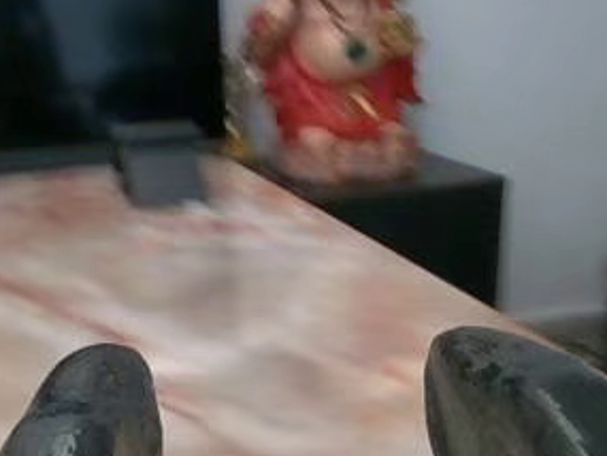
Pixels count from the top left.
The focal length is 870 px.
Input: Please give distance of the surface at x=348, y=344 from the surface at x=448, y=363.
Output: approx 32.4 cm
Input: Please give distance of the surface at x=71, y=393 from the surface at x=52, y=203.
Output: approx 69.8 cm
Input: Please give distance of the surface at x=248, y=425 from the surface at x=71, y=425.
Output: approx 27.9 cm
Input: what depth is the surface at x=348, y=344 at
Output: The depth is 41.9 cm.
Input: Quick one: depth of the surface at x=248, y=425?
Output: Roughly 34.3 cm from the viewpoint.
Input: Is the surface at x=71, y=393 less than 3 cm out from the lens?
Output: No
